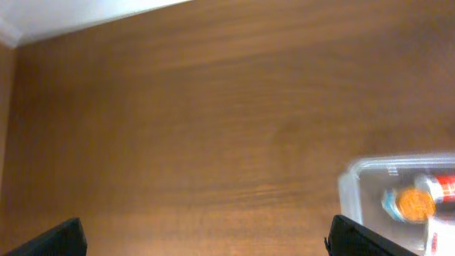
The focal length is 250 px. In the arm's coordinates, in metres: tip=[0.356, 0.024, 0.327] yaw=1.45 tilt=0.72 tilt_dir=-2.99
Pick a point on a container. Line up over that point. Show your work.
Container: at (375, 175)
Where the gripper would land: (255, 208)
Offset right in the picture ≈ 0.185 m
Offset up in the picture ≈ 0.050 m
Picture right, in the arm's axes = (cos(yaw), sin(yaw)) = (cos(1.45), sin(1.45)) = (0.121, 0.993)
Picture up, in the arm's axes = (-sin(yaw), cos(yaw)) = (-0.993, 0.121)
Move = offset right * picture right + offset up * picture up = 0.185 * (0.121, 0.993) + 0.050 * (-0.993, 0.121) = (-0.027, 0.190) m
New position = tip + move = (0.356, 0.024) + (-0.027, 0.190) = (0.329, 0.214) m
Distance to move = sqrt((-0.027)^2 + 0.190^2) = 0.192 m
Lined up already (within 0.02 m)? 0.192 >= 0.02, so no
